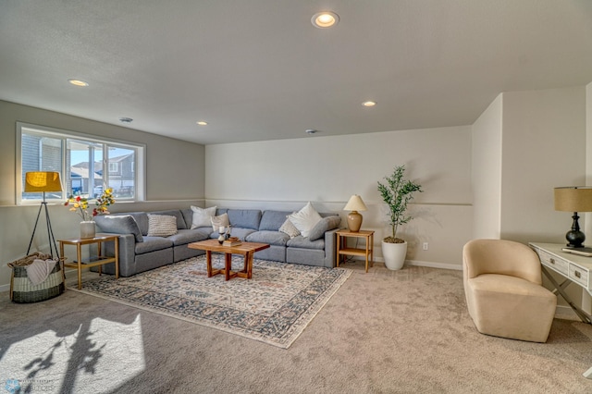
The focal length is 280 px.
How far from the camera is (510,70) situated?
2471 mm

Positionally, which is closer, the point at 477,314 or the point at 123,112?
the point at 477,314

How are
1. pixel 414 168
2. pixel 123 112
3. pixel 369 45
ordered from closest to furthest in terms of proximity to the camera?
pixel 369 45
pixel 123 112
pixel 414 168

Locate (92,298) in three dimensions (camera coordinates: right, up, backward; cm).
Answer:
(-238, -118, -323)

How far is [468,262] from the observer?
2.75 meters

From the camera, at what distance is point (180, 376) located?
73.5 inches

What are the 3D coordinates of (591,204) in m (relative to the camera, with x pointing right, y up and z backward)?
(2.50, -0.07, -2.34)

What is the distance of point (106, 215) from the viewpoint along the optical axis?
4352mm

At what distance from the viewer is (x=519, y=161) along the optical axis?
2.99 m

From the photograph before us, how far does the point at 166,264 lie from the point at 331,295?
9.23ft

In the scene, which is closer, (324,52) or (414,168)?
(324,52)

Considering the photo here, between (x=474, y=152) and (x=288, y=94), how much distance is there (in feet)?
10.4

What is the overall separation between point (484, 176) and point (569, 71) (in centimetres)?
153

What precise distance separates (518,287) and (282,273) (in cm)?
285

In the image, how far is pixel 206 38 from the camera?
199 centimetres

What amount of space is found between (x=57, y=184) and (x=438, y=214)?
18.5 ft

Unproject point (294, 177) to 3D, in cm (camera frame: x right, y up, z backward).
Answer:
(-3, 42, -588)

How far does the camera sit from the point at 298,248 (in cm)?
476

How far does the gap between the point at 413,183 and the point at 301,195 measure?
221cm

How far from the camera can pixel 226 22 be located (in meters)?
1.80

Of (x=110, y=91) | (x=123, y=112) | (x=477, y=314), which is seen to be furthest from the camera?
(x=123, y=112)

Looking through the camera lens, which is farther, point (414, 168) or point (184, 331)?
point (414, 168)

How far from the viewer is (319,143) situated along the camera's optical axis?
18.5ft
